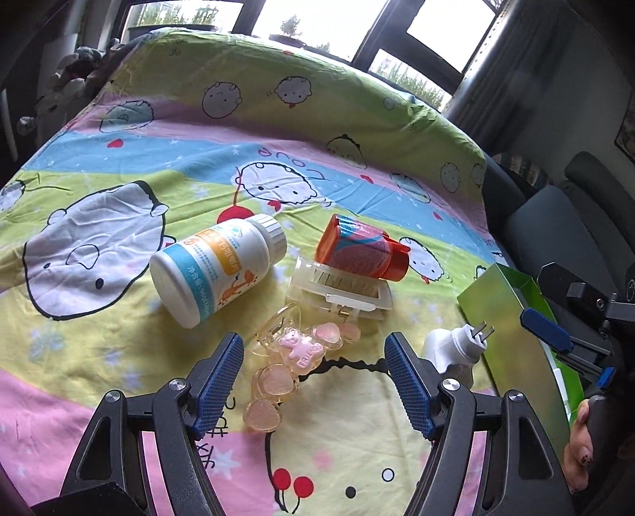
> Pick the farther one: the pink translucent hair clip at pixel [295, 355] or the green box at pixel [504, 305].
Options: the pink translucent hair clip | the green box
the green box
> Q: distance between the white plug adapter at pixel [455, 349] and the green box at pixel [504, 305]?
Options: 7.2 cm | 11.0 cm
11.0 cm
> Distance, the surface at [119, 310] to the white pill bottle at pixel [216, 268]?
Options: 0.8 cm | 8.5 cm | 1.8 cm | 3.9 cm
8.5 cm
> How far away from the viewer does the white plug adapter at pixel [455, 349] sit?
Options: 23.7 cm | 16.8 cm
16.8 cm
